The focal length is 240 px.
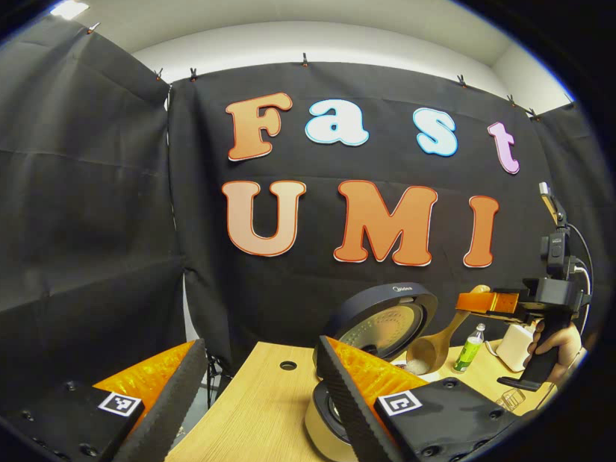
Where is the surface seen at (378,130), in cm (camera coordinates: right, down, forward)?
(29.6, -44.1, 83.8)

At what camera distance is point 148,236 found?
2.478ft

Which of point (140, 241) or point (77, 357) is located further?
point (140, 241)

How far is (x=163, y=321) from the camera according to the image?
0.762 meters

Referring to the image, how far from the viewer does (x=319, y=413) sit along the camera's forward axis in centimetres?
31.9

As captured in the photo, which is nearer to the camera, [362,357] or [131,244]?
[362,357]

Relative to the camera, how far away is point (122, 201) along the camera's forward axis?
2.076 feet

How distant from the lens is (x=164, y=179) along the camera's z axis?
896mm

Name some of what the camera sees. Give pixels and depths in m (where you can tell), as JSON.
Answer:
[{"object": "cooker", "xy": [377, 327], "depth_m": 0.393}, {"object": "table", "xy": [257, 431]}]

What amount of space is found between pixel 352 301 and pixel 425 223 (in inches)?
24.13

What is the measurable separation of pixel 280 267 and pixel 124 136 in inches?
33.58

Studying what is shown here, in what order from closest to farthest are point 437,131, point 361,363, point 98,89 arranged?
point 361,363, point 98,89, point 437,131

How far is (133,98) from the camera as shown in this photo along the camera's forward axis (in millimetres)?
648

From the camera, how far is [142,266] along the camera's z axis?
69.0 cm

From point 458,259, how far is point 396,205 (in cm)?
35.4

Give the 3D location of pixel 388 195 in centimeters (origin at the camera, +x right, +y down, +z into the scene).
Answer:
(29.9, -14.8, 83.3)

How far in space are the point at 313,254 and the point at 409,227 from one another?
376 mm

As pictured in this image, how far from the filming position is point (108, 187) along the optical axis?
0.567 metres
